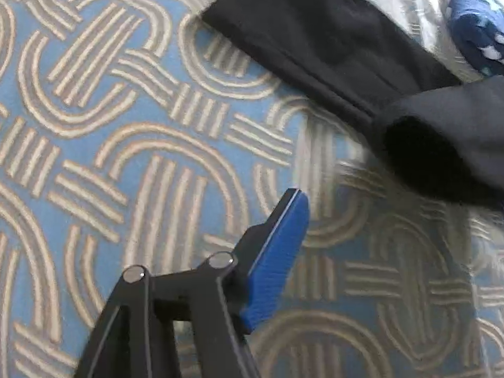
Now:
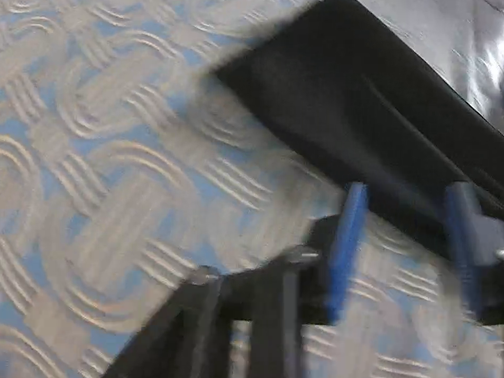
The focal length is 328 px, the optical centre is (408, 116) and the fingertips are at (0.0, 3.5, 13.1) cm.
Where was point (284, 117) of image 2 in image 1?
[283, 61]
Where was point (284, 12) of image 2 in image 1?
out of view
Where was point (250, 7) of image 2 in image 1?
out of view
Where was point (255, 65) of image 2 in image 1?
[235, 6]
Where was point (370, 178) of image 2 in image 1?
[376, 120]
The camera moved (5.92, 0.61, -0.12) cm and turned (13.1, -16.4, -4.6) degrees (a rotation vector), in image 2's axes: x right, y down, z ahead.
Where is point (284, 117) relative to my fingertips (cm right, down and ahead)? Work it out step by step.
In image 1: (283, 61)
Lens distortion: small
Without the rotation = (283, 61) rotated by (-13.1, 16.4, 4.6) degrees = (385, 133)
Shift in x = 385 − 284 = 101 px
Pixels from centre = 385 − 408 = -23 px
Depth = (focal length × move right − pixels from centre × move ahead) ÷ shift = (328 × 5.92 − (-23) × (-0.12)) ÷ 101 = (1941.76 − 2.76) ÷ 101 = 1939 ÷ 101 = 19.2 cm
Right of the camera ≈ -7.6 cm
Down from the camera ≈ 0.1 cm
From the fingertips = (right, down, depth) − fingertips = (-7.6, 0.1, 19.2) − (0.0, 3.5, 13.1) = (-7.6, -3.4, 6.1) cm
Is that point where the fingertips would close? no
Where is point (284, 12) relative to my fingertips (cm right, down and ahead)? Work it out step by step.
In image 1: out of view, so can't triangulate
Depth by eye ≈ 25.6 cm
Right of the camera ≈ -10.6 cm
Down from the camera ≈ -8.9 cm
From the fingertips = (right, down, depth) − fingertips = (-10.6, -8.9, 25.6) − (0.0, 3.5, 13.1) = (-10.6, -12.4, 12.5) cm
Is that point where the fingertips would close? no
